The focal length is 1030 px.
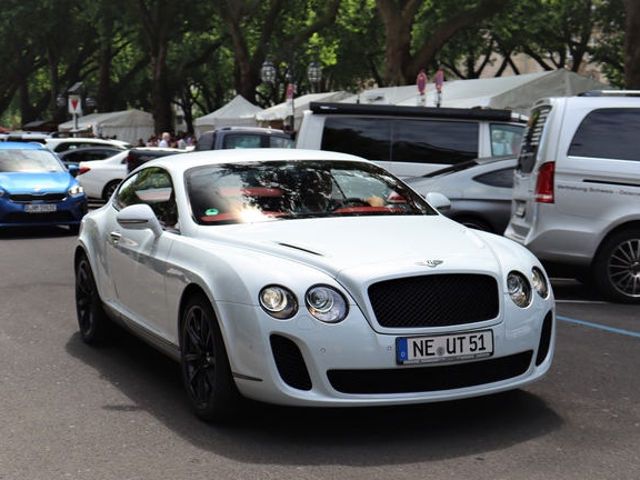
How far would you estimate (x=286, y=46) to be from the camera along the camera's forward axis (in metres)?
40.3

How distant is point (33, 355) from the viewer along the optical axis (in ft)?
22.7

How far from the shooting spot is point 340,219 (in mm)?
5679

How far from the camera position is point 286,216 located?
5749 mm

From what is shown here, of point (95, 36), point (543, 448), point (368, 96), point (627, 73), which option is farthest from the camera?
point (95, 36)

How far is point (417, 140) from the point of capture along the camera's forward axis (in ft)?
44.9

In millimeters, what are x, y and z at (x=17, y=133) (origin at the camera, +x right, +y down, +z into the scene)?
(-9315, -3265, 31863)

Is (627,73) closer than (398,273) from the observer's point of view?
No

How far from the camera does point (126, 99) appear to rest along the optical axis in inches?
2881

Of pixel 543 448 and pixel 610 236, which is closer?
pixel 543 448

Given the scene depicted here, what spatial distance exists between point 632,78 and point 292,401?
13784 mm

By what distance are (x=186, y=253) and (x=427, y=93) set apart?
22547 mm

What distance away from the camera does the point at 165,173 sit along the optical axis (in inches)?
253

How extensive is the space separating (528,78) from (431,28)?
17.4 m

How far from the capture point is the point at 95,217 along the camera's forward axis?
740 centimetres

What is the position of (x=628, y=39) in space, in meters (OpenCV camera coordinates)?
(5.09, -3.31, 16.99)

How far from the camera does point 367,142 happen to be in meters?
13.6

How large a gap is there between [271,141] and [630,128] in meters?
9.98

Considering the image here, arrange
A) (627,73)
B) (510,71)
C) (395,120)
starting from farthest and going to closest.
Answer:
(510,71) → (627,73) → (395,120)

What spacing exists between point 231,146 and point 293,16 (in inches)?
947

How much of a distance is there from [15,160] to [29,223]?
63.4 inches

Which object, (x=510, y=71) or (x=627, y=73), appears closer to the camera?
(x=627, y=73)

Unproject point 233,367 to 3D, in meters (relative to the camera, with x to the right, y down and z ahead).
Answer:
(-0.40, 0.59, 4.79)
